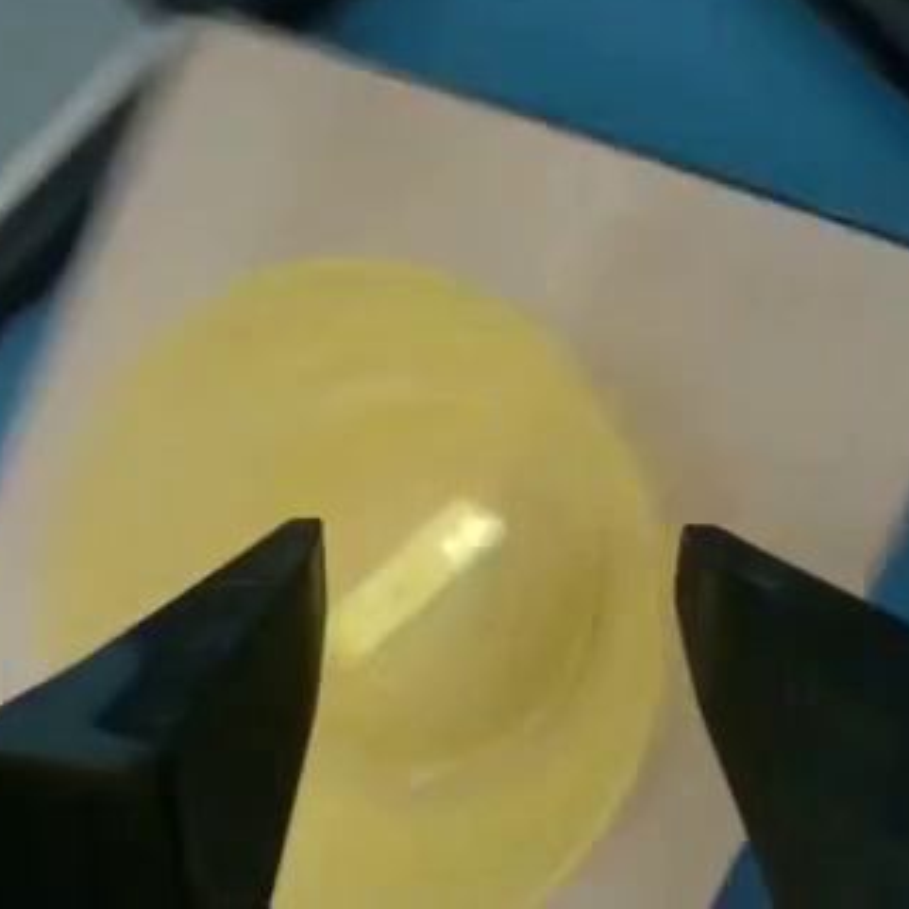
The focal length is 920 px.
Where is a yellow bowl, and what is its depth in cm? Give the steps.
Pixel: (358, 397)
Edges: (157, 348), (608, 826)
Size in the image = sqrt((608 - 157)**2 + (826 - 348)**2) = 657 px
Real size ~ 15.0 cm
Depth = focal length * real size / size in the image = 920 * 15.0 / 657 = 21.0 cm
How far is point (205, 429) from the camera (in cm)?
22.2
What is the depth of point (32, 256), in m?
0.311
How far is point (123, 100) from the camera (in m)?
0.294
